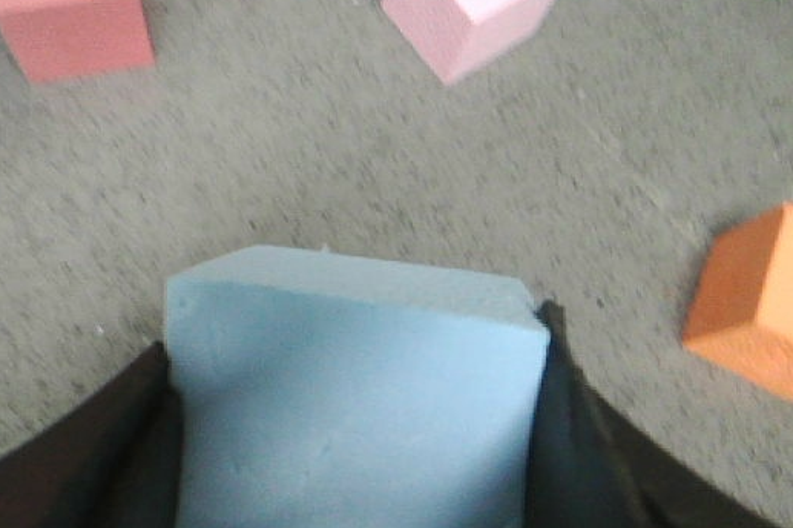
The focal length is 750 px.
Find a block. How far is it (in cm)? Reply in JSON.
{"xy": [770, 316], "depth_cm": 31.0}
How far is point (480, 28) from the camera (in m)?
0.35
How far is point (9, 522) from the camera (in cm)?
7.0
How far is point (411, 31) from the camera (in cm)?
39.5
